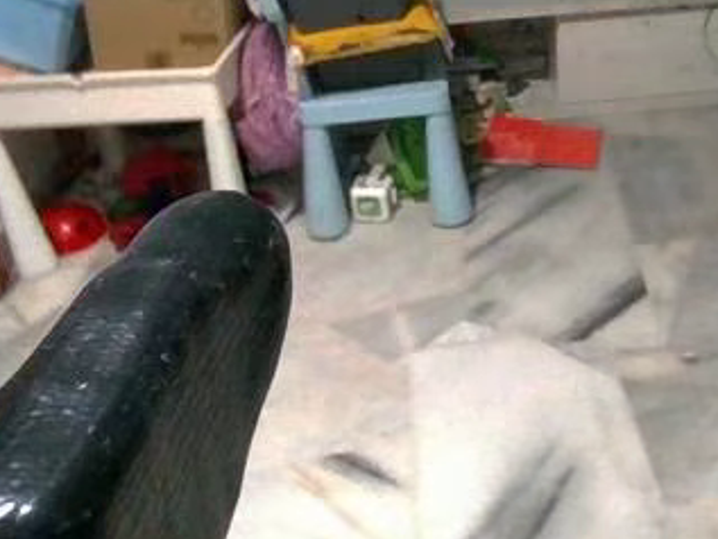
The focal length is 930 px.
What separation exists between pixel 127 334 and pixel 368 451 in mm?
1273

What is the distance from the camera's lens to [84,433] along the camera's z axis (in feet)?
0.214

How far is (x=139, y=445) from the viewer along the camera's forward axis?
6.7cm

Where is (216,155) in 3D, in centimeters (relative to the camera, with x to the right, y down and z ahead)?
(-24.2, -19.8, 161.4)

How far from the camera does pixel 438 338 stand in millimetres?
1500

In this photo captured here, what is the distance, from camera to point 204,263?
3.29 inches

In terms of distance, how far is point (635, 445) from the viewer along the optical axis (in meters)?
1.264

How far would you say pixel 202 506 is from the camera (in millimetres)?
81

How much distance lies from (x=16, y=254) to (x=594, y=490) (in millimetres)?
1123

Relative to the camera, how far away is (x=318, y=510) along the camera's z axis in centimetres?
124.8

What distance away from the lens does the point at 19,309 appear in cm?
170.9

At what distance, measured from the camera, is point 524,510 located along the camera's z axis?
120.1 centimetres

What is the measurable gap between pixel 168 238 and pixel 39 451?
0.091 ft

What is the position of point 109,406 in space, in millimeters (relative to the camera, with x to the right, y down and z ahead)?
(-17, 9, 67)

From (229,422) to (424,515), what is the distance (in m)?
1.172

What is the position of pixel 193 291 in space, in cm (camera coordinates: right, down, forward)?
(-1.4, 0.2, 8.0)
